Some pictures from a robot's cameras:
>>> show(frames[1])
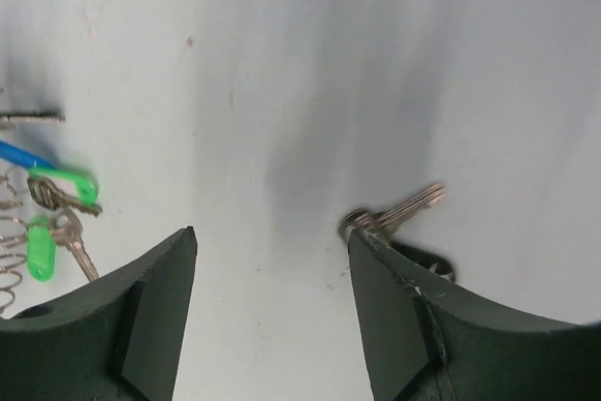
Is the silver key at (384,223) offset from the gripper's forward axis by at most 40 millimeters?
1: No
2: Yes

1

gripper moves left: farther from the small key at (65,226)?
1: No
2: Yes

1

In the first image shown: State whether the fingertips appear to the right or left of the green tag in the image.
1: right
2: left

1

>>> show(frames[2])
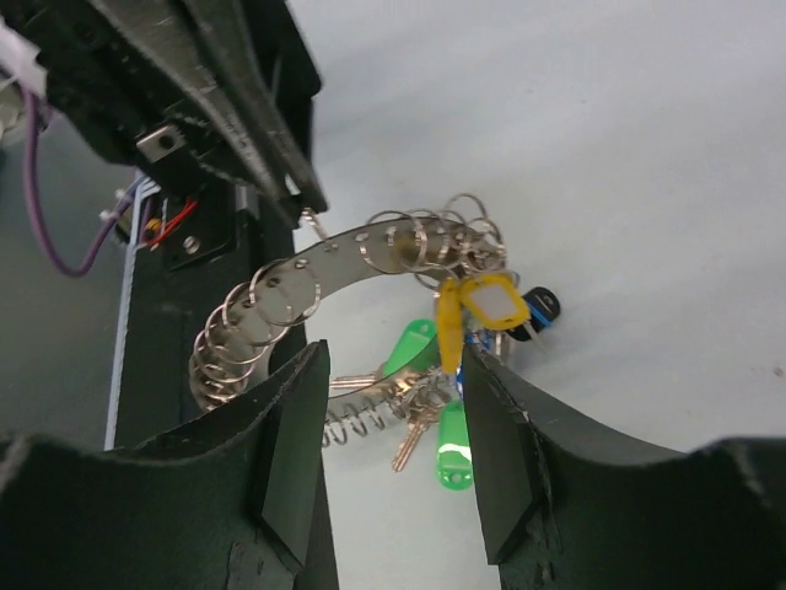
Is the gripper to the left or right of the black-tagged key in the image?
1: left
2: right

1

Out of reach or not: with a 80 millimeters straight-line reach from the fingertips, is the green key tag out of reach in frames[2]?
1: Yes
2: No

1

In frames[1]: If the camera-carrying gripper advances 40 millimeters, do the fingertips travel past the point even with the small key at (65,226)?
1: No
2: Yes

1

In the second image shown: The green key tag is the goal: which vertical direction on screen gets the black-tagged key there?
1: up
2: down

2

